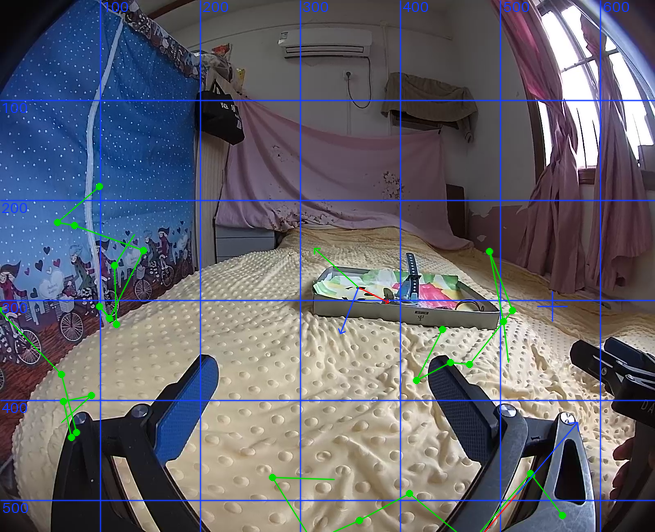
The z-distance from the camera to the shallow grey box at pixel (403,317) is 1.3 feet.
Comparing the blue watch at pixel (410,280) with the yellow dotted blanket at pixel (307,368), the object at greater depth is the blue watch.
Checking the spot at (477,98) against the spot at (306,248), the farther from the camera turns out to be the spot at (477,98).
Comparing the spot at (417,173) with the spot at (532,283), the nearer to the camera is the spot at (532,283).
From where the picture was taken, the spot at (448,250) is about 5.0 feet away.
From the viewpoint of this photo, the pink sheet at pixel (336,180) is 5.8 feet away.
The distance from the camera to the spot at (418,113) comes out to 5.0 feet.
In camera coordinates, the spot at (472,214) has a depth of 5.7 feet.
